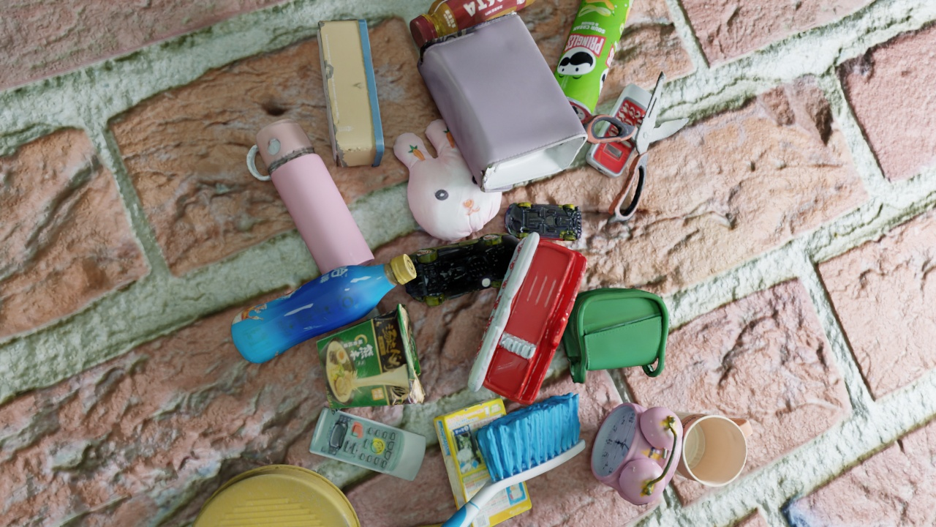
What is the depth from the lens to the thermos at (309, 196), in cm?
81.3
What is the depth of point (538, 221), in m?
0.865
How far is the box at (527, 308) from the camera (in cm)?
80.2
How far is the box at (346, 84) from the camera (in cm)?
82.6
